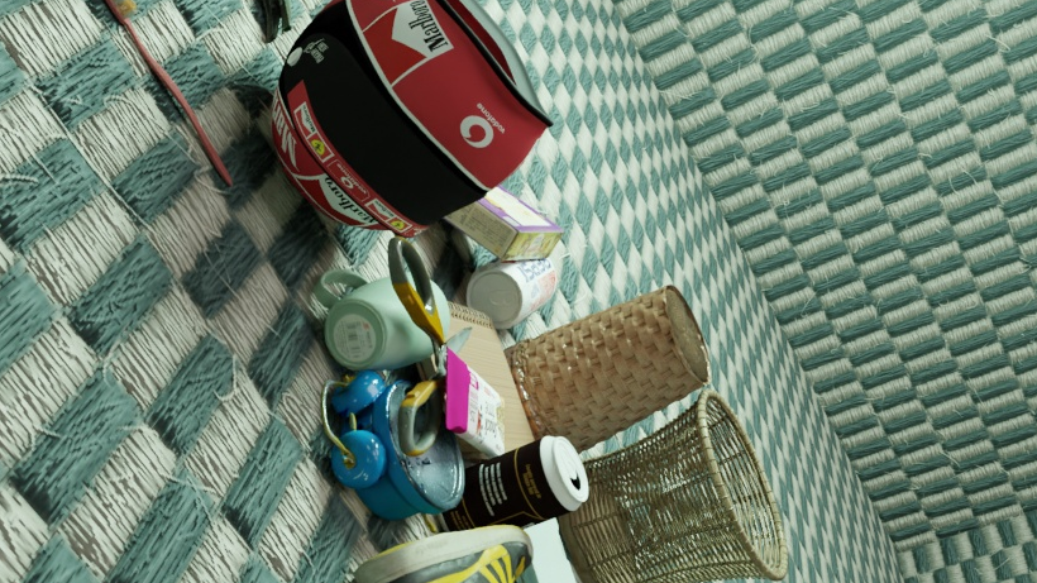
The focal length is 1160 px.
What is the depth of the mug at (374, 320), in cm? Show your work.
Edge pixels: (323, 320), (451, 320)
Real span ≈ 11.3 cm
Apparent span = 451 - 323 = 128 px
Distance from the camera = focal length · real span / apparent span = 1160 · 11.3 / 128 = 102.4 cm
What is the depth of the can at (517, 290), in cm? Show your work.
Edge pixels: (465, 290), (555, 290)
Real span ≈ 10.4 cm
Apparent span = 555 - 465 = 90 px
Distance from the camera = focal length · real span / apparent span = 1160 · 10.4 / 90 = 134.0 cm
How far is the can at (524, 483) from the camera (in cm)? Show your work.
Edge pixels: (443, 518), (583, 462)
Real span ≈ 13.7 cm
Apparent span = √((583 - 443)² + (518 - 462)²) = 151 px
Distance from the camera = focal length · real span / apparent span = 1160 · 13.7 / 151 = 105.2 cm
